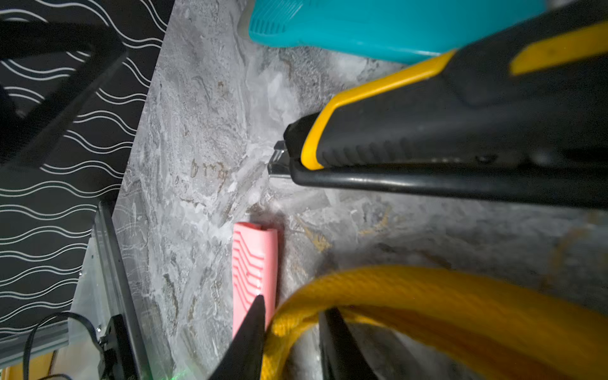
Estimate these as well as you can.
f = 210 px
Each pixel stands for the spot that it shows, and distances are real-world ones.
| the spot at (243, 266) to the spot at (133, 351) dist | 22.1 cm |
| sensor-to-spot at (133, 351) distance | 23.2 cm |
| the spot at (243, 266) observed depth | 12.4 cm |
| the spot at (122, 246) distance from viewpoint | 28.8 cm |
